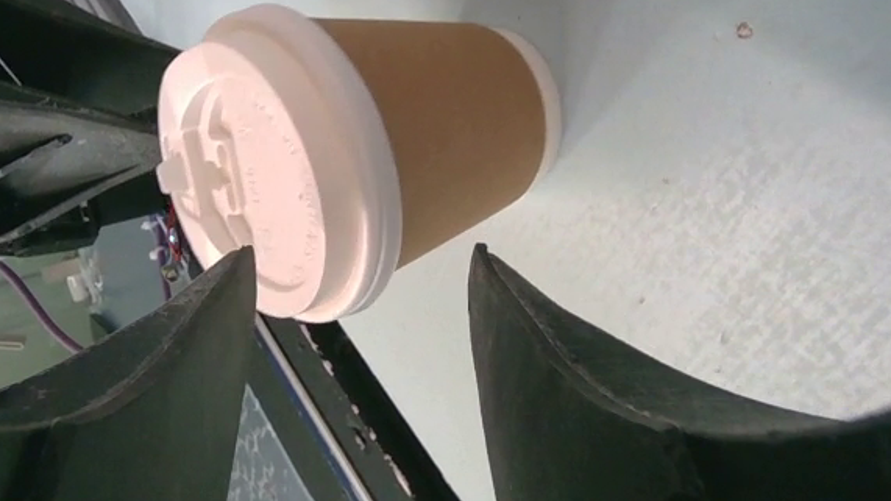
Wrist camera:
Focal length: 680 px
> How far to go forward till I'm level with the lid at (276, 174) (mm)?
26
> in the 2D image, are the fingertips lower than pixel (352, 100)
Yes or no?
yes
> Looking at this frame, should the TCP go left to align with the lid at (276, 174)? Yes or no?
yes
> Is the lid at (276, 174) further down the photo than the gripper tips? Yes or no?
no
